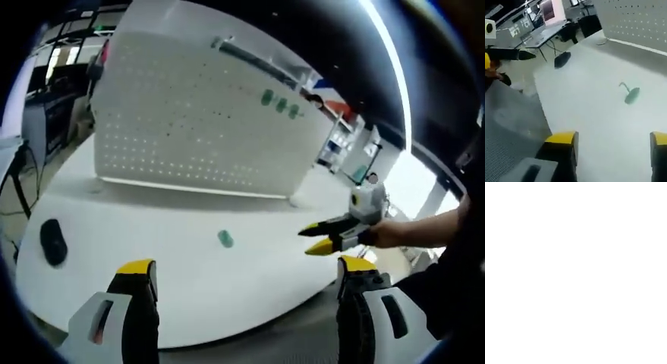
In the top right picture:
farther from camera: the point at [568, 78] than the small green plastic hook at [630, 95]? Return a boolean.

True

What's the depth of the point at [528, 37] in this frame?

5.40m

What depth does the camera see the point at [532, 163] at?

0.07m

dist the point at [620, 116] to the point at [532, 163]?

0.21m

